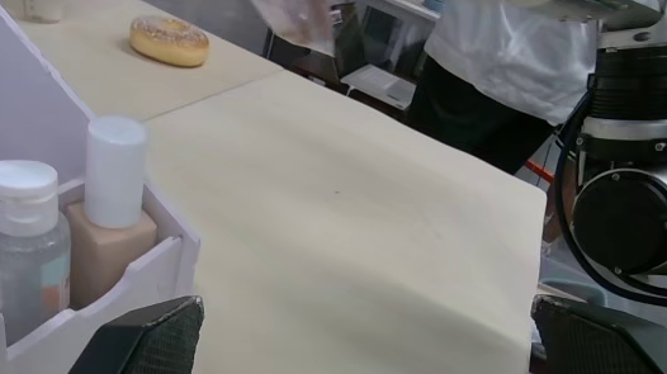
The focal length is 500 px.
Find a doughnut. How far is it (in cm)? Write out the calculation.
Location: (169, 42)
Opposite edges: (130, 29), (208, 51)
Span in pixels = sqrt((208 - 130)^2 + (51 - 29)^2) = 81 px
Physical span ≈ 8.9 cm
Distance = focal length * physical span / span in pixels = 500 * 8.9 / 81 = 54.9 cm
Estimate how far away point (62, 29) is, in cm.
56.0
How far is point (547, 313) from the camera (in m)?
0.094
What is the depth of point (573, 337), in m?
0.085
